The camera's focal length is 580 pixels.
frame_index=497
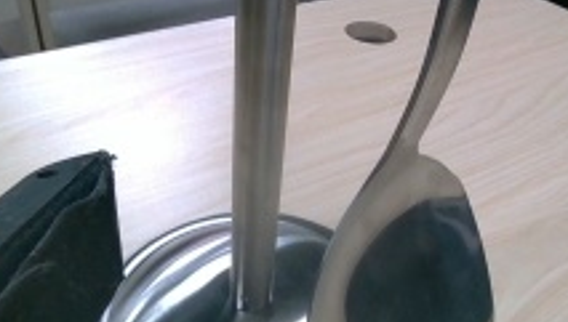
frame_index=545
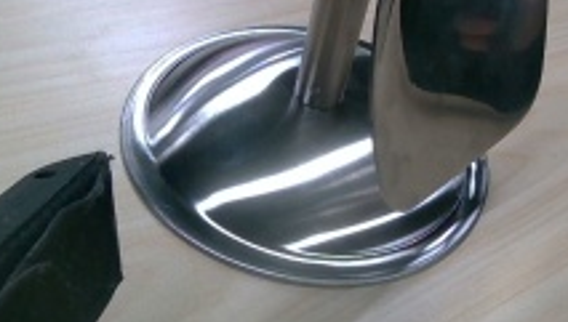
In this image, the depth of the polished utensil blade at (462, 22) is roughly fifteen centimetres.
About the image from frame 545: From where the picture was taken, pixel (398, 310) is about nineteen centimetres away.
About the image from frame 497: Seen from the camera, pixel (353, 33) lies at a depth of fifty-three centimetres.
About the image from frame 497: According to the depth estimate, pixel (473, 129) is forty-two centimetres from the camera.
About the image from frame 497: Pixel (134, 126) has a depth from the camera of forty centimetres.
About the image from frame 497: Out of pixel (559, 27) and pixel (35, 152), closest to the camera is pixel (35, 152).
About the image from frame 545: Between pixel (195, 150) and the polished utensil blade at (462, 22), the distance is eleven centimetres.
